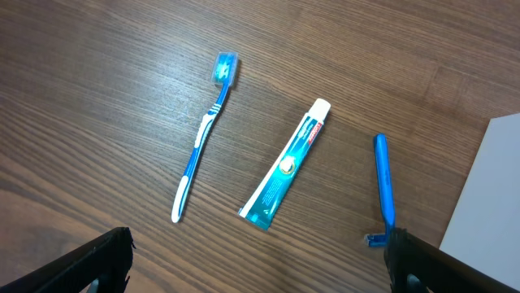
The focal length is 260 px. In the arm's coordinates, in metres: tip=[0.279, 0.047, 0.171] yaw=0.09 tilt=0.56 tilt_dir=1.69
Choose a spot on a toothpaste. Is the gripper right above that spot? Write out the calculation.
Toothpaste: at (258, 210)
Going straight down, the gripper lands at: (262, 198)
Gap right in the image ≈ -0.003 m
Gap up in the image ≈ -0.012 m
Image right, in the arm's axes = (cos(yaw), sin(yaw)) = (cos(0.09), sin(0.09)) = (0.996, 0.090)
Image up, in the arm's axes = (-sin(yaw), cos(yaw)) = (-0.090, 0.996)
Move = gap right × image right + gap up × image up = -0.003 × (0.996, 0.090) + (-0.012) × (-0.090, 0.996) = (-0.002, -0.012) m
Goal = tip + move = (0.279, 0.047) + (-0.002, -0.012) = (0.277, 0.035) m
Distance to move = √((-0.002)² + (-0.012)²) = 0.012 m
Lined up (within 0.02 m)? 0.012 < 0.02, so yes
